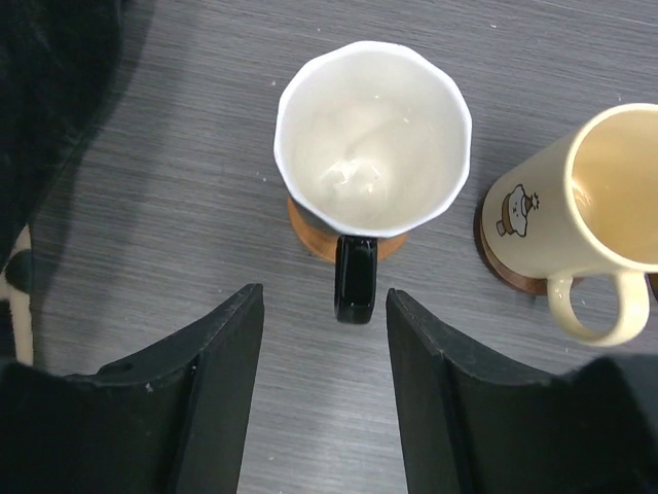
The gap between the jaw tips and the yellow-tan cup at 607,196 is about 0.21 m.
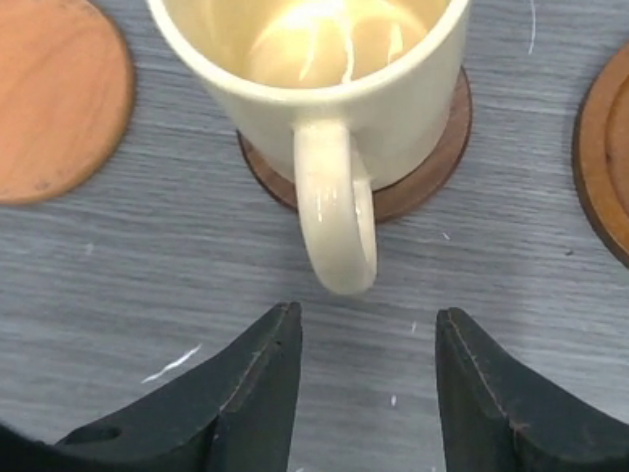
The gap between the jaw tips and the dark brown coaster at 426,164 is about 0.10 m.
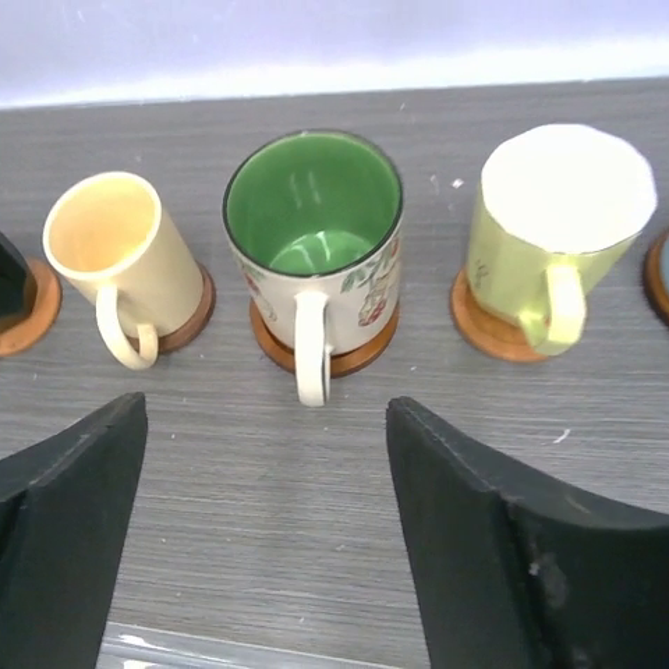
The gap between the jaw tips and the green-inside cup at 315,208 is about 0.24 m.
